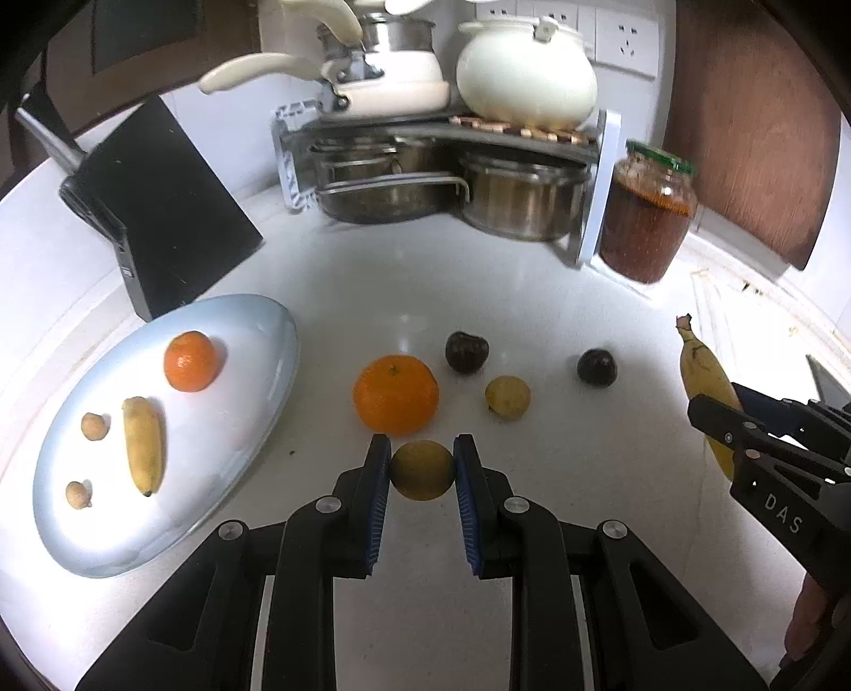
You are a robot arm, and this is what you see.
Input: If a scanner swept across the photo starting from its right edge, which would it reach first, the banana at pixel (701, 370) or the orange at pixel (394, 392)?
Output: the banana
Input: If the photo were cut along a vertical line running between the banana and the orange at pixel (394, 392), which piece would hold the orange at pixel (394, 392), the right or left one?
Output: left
